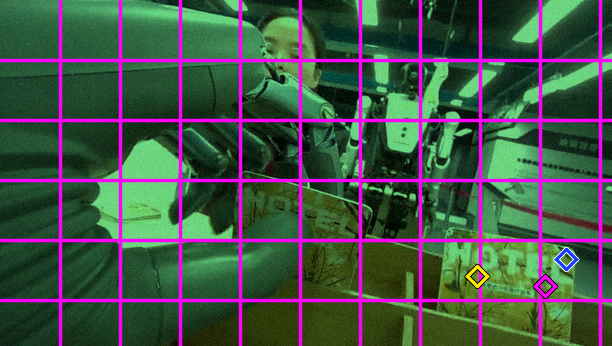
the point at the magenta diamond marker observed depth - 99 mm
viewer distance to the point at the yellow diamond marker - 102 mm
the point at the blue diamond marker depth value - 99 mm
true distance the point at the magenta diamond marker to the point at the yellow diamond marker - 21 mm
